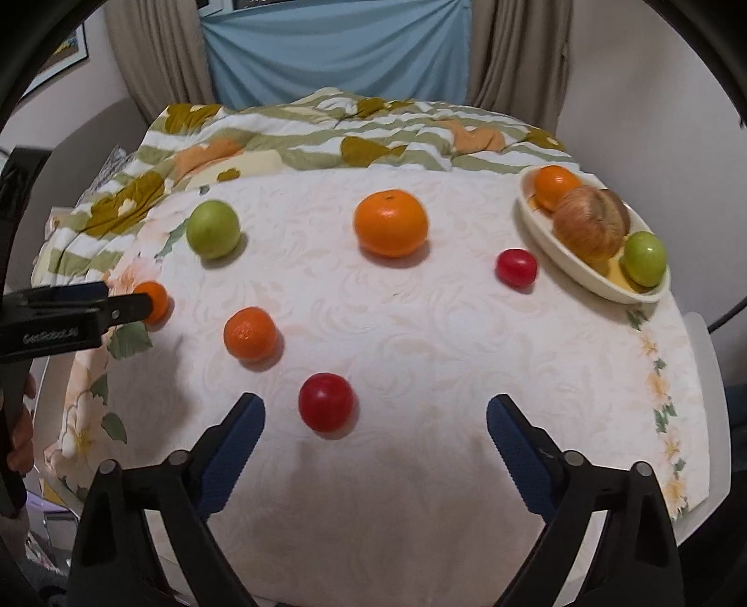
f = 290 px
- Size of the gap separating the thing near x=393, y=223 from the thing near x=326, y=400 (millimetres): 98
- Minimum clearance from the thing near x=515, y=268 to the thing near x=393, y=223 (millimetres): 58
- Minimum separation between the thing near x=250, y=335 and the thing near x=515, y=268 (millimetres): 165
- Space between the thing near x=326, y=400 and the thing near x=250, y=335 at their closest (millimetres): 36
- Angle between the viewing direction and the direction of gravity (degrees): 35
